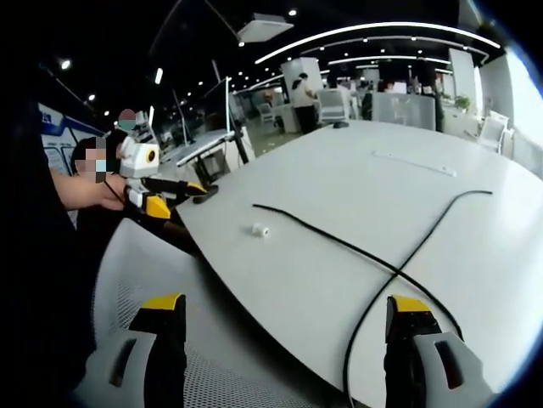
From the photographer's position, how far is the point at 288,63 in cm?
414.8

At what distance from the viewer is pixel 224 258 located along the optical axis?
32.3cm

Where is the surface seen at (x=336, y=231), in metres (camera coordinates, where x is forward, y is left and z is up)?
(0.311, -0.101, -0.037)

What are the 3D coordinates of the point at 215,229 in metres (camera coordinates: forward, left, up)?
(0.409, 0.156, -0.045)

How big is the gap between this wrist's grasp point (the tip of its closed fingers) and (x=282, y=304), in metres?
0.119

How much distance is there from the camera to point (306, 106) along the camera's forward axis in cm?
304.0

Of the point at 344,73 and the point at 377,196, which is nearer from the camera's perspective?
the point at 377,196

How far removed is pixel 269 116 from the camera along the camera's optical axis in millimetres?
4258

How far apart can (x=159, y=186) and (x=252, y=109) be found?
5.404 meters

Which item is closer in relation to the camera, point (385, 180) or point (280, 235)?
point (280, 235)

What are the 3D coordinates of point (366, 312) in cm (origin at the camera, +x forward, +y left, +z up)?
(17.8, -10.8, -12.5)

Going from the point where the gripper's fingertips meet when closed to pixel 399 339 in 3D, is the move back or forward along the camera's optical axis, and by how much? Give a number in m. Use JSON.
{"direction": "back", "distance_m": 0.070}

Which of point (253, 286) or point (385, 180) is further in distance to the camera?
point (385, 180)

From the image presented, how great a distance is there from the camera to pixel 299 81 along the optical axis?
2.805m

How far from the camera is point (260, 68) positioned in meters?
4.431

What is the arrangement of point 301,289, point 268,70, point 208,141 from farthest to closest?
point 268,70
point 208,141
point 301,289

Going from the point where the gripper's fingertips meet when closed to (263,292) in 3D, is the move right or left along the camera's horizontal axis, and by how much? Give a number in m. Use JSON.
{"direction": "left", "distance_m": 0.029}

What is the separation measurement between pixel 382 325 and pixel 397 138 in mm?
777

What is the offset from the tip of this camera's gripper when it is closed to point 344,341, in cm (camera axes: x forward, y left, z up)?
(3.4, -7.2, -9.0)

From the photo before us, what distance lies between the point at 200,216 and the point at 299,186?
0.290 m

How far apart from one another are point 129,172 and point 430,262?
530 mm

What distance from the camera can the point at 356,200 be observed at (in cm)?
36.7

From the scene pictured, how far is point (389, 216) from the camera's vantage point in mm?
302

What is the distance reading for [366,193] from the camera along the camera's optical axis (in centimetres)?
37.7

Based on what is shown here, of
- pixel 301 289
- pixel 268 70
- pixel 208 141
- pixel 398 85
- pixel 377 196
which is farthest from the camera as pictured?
pixel 268 70

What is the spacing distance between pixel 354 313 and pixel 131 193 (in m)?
0.367

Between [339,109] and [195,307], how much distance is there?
2.898 m
